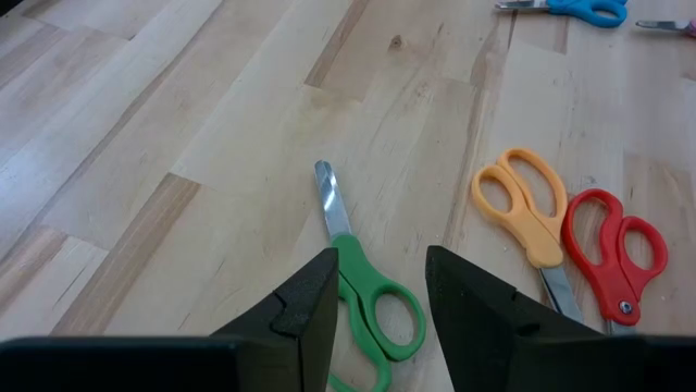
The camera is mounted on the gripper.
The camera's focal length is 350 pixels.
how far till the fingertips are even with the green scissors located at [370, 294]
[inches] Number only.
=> 2.1
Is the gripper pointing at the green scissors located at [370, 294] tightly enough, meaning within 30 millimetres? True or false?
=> false
